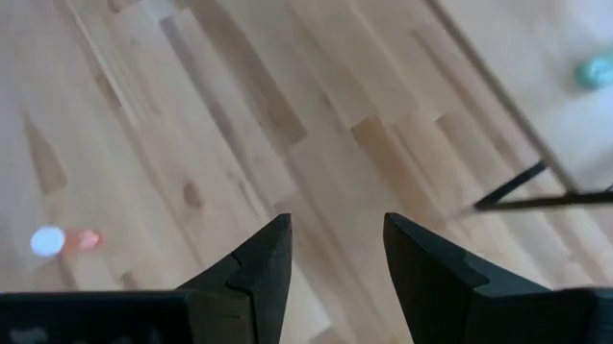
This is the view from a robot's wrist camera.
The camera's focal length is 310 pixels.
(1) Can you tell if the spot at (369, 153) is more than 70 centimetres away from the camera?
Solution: no
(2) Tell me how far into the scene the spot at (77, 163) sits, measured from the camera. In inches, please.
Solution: 14.5 inches
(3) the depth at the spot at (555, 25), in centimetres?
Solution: 22.5 centimetres
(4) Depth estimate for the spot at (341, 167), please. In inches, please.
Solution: 14.2 inches
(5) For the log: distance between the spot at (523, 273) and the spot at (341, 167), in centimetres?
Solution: 23.4 centimetres
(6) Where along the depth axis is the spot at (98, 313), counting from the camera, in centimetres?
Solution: 3.5 centimetres
